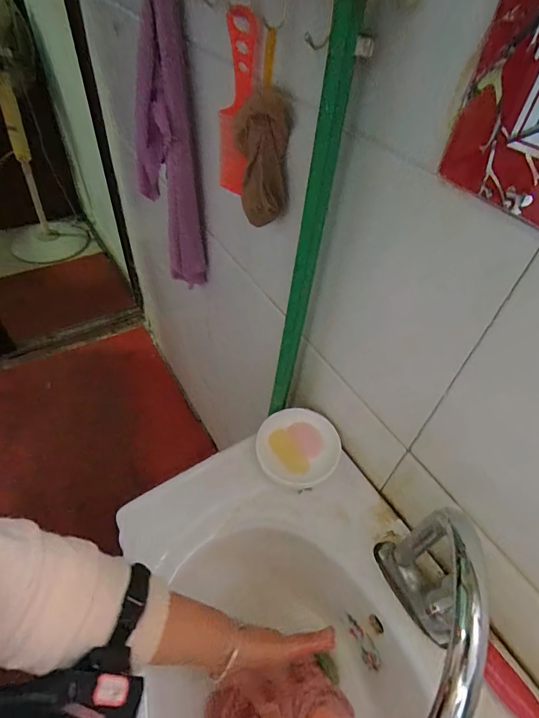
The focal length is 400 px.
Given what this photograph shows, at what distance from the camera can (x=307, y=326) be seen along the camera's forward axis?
58.8 centimetres

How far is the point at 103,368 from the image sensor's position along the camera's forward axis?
5.595 feet

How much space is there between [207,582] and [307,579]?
0.481 ft

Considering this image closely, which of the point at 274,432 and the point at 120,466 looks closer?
the point at 274,432

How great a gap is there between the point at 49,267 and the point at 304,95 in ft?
6.794

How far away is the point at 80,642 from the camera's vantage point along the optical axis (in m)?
0.323

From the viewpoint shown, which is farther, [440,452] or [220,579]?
[220,579]

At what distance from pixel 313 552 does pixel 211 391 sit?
137.0cm

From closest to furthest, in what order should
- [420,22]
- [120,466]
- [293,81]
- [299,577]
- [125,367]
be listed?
[420,22] < [293,81] < [299,577] < [120,466] < [125,367]

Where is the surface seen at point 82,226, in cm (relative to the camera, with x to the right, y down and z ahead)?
(-117.3, -83.0, 249.5)

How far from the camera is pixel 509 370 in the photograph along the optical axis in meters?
0.419

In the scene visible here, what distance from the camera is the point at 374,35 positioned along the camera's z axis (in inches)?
13.12

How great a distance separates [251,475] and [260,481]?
1.7 cm

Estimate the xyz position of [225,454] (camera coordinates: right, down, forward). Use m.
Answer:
(-0.069, 0.149, 0.625)

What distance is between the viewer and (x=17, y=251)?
7.544 ft

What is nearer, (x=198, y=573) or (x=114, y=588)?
(x=114, y=588)

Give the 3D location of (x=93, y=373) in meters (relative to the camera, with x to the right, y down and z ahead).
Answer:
(-0.742, 0.061, 1.684)

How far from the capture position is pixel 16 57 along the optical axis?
1.779m

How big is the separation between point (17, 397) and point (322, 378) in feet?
4.722

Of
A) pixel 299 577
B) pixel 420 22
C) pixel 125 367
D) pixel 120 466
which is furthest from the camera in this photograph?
pixel 125 367

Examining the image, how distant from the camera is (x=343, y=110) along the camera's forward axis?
1.178ft

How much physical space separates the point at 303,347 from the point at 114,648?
42.6 centimetres

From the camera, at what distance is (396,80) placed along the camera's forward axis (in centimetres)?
37.3
